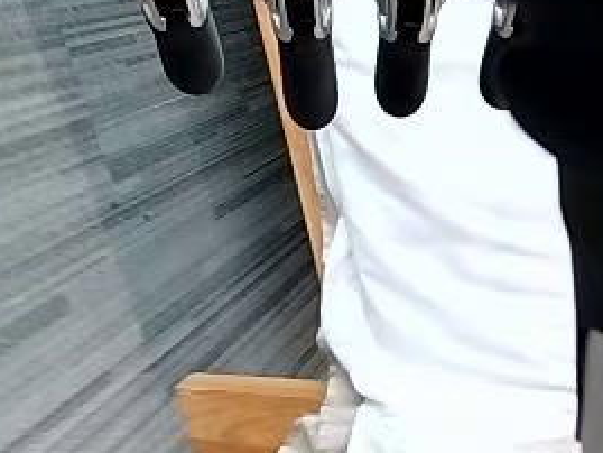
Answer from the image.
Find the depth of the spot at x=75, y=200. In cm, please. Its depth is about 84.5 centimetres.
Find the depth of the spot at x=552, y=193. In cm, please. Its depth is about 61.0 centimetres.
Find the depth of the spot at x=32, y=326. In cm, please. Its depth is about 79.9 centimetres.
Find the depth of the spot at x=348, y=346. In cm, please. Its depth is about 76.5 centimetres.
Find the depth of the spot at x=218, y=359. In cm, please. Its depth is about 104.2 centimetres.
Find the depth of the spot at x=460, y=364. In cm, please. Its depth is about 70.4 centimetres.
